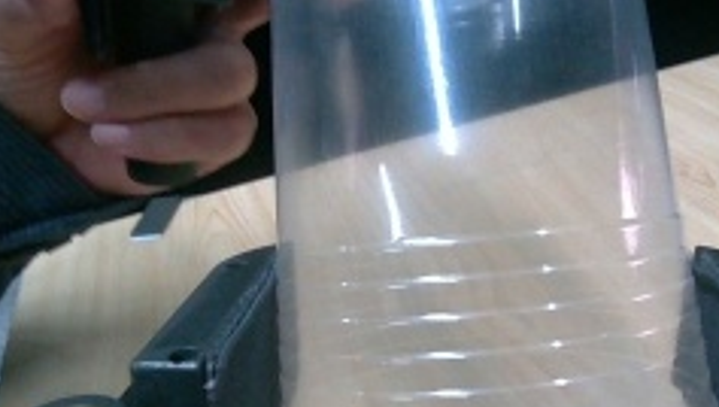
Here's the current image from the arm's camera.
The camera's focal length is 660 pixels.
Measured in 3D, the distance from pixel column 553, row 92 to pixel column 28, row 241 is 23.1 centimeters.
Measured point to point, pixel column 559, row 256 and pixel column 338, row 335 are 3.4 centimeters apart.
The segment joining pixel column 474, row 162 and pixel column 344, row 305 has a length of 2.8 centimeters.
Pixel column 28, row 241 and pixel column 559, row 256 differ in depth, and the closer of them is pixel column 559, row 256.
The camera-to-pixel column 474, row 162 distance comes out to 9.3 centimeters.
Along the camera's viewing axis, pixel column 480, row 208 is 9.2 centimeters out.
